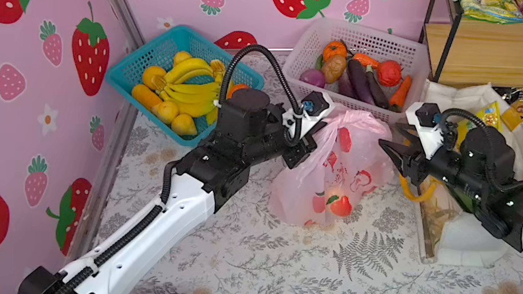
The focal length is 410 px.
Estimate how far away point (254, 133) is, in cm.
60.4
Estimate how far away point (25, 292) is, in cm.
41.1
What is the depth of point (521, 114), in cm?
98.5
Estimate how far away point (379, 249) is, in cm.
87.1
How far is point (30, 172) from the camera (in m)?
0.785
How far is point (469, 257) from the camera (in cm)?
84.5
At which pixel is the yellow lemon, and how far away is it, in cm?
(181, 123), 103.1 cm
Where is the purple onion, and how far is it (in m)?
(315, 76), 1.116 m
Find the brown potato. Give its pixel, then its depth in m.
(334, 66), 1.115 m
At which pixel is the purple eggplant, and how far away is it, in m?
(359, 85), 1.113 m
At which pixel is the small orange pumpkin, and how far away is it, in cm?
(334, 48), 117.7 cm
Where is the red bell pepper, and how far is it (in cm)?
(390, 72), 109.2 cm
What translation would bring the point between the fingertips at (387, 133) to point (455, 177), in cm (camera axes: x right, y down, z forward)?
9.5, 6.1, -10.1
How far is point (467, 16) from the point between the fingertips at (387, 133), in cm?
27.3
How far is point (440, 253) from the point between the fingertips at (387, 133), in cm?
28.4
